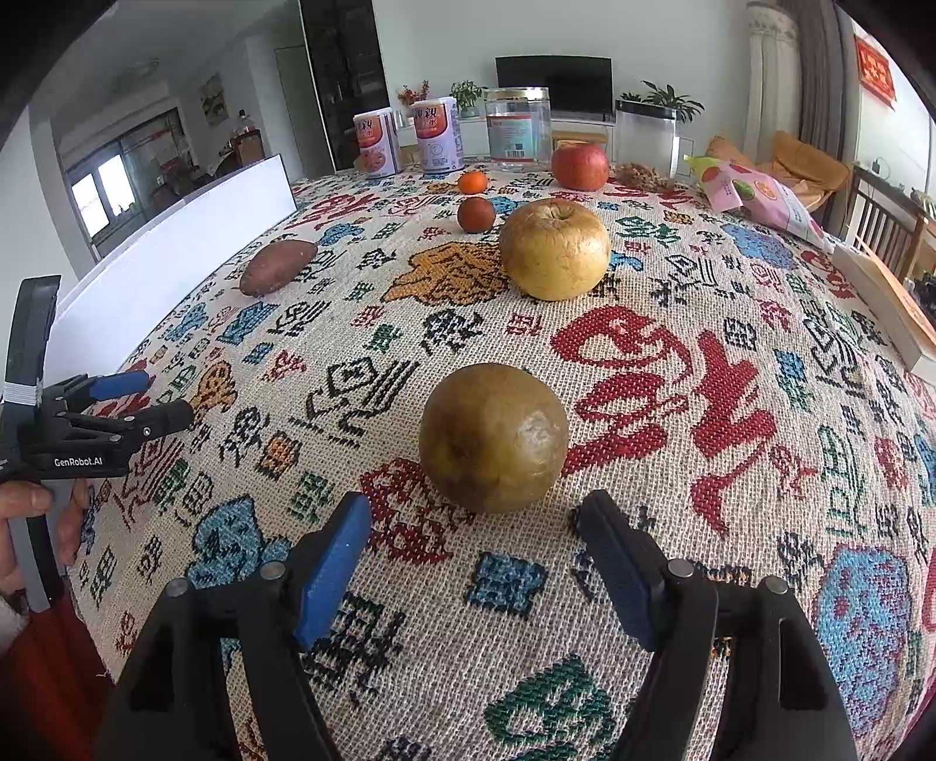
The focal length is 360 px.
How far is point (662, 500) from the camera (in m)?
0.118
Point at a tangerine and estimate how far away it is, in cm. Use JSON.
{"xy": [472, 182], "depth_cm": 35.2}
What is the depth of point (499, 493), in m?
0.102
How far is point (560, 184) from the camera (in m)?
0.363
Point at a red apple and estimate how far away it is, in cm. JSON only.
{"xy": [580, 165], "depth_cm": 32.0}
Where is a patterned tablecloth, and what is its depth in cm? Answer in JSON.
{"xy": [702, 527], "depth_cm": 10.8}
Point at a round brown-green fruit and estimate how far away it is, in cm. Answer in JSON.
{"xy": [493, 436], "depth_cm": 9.8}
